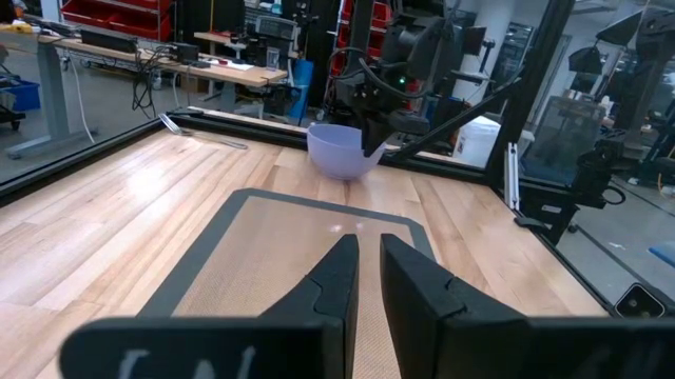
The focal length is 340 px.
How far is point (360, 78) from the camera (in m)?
0.49
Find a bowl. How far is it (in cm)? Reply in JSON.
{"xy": [344, 153], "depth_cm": 59.7}
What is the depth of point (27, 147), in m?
2.19
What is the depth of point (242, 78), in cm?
182.7
